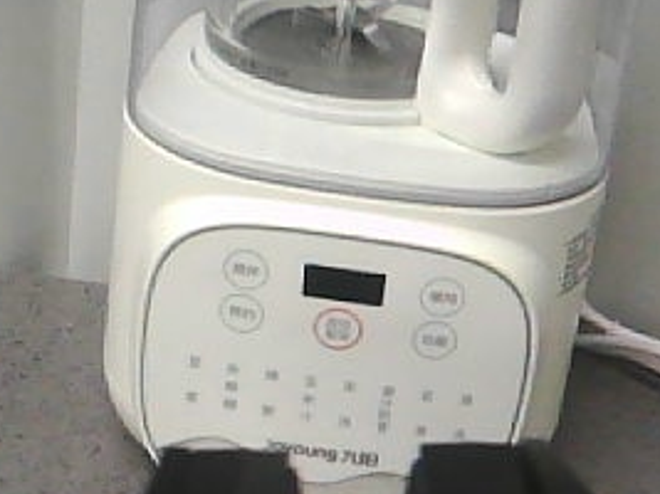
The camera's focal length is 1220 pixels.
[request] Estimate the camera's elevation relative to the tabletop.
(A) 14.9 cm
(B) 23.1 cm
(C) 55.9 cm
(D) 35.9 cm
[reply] (D)
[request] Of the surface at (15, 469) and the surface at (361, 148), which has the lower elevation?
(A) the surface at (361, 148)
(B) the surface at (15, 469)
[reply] (B)
